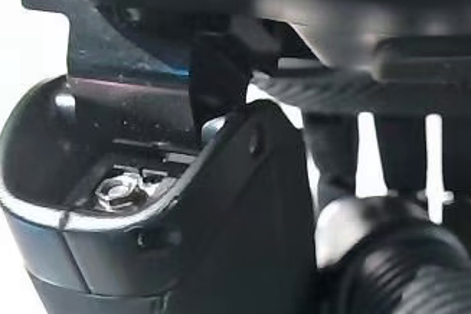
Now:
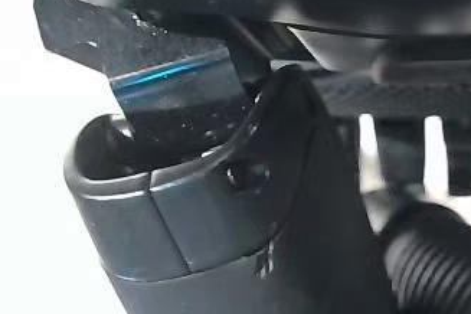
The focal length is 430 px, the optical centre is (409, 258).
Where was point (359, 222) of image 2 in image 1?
moved
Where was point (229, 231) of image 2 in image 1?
moved
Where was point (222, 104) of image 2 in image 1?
moved
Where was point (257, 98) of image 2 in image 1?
moved
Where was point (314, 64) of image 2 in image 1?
on the gripper
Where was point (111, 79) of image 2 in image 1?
moved
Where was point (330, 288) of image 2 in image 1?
moved
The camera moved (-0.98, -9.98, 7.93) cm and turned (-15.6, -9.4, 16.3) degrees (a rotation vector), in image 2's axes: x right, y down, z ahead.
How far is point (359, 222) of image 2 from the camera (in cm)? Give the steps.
Same point in image 1: it moved, so can't triangulate
Depth ≈ 7.2 cm
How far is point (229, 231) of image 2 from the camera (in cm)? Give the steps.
Same point in image 1: it moved, so can't triangulate
Depth ≈ 5.7 cm
